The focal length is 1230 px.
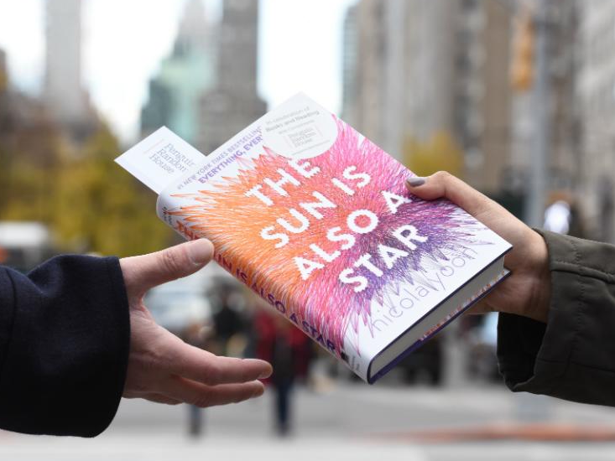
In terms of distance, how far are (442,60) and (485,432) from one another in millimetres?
62637

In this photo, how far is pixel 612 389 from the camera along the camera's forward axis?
7.17 feet

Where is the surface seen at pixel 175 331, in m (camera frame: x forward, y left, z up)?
(28.40, 3.05, -2.34)

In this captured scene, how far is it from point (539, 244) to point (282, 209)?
1.64 ft

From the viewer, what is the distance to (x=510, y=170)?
69.0ft

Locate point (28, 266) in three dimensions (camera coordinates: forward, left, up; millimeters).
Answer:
(33556, 7647, -976)

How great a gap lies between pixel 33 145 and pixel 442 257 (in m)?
66.7

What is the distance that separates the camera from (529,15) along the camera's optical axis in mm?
17579

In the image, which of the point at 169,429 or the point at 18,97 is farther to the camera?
the point at 18,97

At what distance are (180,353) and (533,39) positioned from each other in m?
16.4

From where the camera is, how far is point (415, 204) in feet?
7.20

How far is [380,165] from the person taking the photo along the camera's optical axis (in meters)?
2.26

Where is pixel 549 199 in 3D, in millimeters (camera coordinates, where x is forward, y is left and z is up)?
(15775, -3113, 393)

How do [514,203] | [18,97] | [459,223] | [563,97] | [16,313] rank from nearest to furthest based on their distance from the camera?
[16,313]
[459,223]
[514,203]
[563,97]
[18,97]

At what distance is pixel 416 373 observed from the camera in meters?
26.1

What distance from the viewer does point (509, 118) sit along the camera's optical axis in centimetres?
7025

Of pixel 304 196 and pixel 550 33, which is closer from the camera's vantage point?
pixel 304 196

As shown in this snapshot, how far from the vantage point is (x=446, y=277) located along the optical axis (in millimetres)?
1989

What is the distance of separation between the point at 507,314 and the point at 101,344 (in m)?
0.84

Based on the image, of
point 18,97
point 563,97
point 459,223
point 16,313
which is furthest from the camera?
point 18,97

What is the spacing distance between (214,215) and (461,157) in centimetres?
6689

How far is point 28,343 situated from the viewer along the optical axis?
179 centimetres

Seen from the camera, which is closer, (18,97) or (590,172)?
(590,172)
